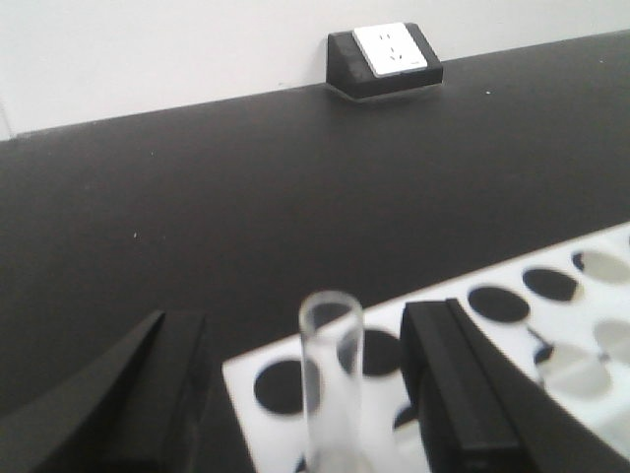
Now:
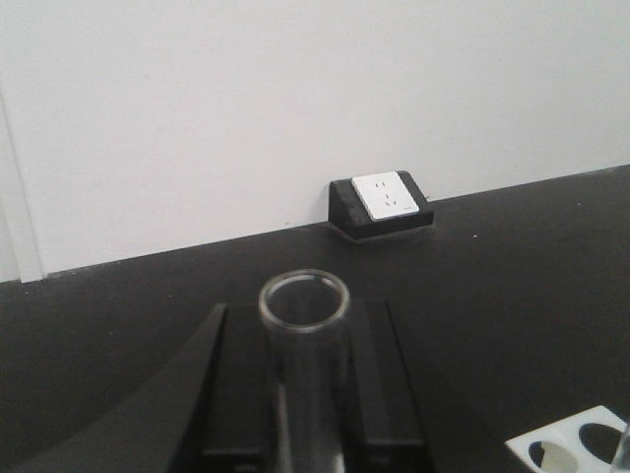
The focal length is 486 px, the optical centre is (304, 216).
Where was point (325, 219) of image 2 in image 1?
[322, 79]
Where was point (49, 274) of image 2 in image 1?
[19, 134]
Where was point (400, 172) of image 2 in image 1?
[407, 24]
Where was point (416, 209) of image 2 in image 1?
[425, 64]
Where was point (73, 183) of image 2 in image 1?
[31, 27]
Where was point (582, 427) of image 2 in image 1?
[625, 244]
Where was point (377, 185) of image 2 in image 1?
[381, 37]
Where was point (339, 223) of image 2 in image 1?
[337, 82]
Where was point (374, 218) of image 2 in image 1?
[377, 73]
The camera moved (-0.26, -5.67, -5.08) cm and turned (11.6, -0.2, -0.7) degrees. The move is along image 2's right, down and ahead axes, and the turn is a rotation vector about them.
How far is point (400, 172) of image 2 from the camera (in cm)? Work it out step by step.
In image 1: (407, 24)
Lens distortion: small
Corrected for the turn = (407, 24) rotated by (-11.6, 0.2, 0.7) degrees = (405, 132)
Disparity in y = 132 - 172 = -40 px
Pixels from centre = 132 - 216 = -84 px
Depth = (focal length * move down - pixels from centre * move ahead) / disparity = (486 * (-5.67) - (-84) * (-5.08)) / (-40) = (-2755.62 - 426.72) / (-40) = -3182.34 / (-40) = 79.6 cm
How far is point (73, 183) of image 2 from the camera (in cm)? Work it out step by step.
In image 1: (31, 27)
Lens distortion: small
Corrected for the turn = (31, 27) rotated by (-11.6, 0.2, 0.7) degrees = (50, 131)
Disparity in y = 131 - 183 = -52 px
Pixels from centre = 131 - 216 = -85 px
Depth = (focal length * move down - pixels from centre * move ahead) / disparity = (486 * (-5.67) - (-85) * (-5.08)) / (-52) = (-2755.62 - 431.8) / (-52) = -3187.42 / (-52) = 61.3 cm
